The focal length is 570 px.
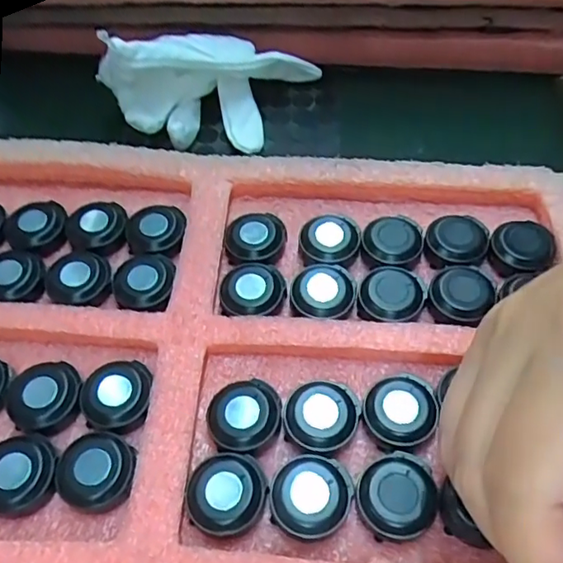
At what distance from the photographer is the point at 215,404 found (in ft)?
0.767

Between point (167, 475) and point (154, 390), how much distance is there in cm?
3.6

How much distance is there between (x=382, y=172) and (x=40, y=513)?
0.222 m

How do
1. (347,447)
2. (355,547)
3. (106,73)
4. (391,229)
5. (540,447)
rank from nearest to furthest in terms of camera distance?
1. (540,447)
2. (355,547)
3. (347,447)
4. (391,229)
5. (106,73)

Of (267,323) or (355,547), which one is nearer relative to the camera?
(355,547)

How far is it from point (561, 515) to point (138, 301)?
0.192 m

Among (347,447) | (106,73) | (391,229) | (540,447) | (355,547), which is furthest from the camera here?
(106,73)

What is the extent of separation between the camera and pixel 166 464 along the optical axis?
0.719ft

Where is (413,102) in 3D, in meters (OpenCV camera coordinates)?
(0.091, -0.124, 0.396)

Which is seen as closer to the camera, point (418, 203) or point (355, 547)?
point (355, 547)

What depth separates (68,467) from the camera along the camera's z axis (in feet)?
0.721

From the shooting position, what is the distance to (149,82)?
1.153 feet

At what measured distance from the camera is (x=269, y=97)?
0.373 meters

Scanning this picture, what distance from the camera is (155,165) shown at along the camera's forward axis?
30.7cm

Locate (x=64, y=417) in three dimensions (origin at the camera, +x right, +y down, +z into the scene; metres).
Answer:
(-0.090, 0.056, 0.237)

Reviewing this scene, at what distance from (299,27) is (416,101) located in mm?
95

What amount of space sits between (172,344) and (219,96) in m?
0.183

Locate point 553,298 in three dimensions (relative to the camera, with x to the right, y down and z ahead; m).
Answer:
(0.067, 0.004, 0.141)

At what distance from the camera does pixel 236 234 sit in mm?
281

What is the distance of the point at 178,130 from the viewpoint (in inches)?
13.27

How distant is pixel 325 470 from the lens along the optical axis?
0.707ft

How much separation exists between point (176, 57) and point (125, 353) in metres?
0.171
